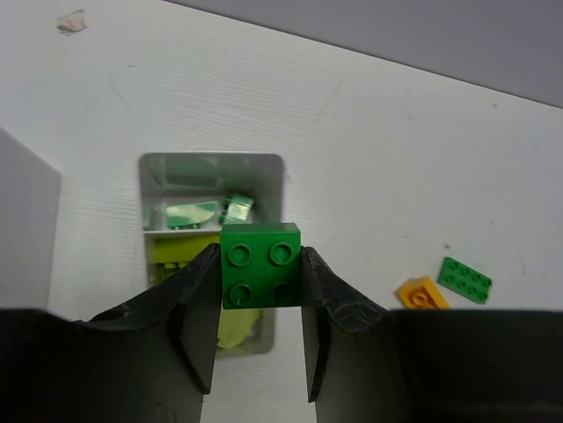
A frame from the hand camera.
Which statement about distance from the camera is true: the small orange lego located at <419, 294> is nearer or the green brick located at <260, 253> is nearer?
The green brick is nearer
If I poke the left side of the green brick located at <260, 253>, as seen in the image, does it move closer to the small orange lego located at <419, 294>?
Yes
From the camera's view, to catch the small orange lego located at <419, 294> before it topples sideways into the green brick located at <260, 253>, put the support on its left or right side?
Left
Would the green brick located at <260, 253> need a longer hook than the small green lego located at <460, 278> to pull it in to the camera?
No
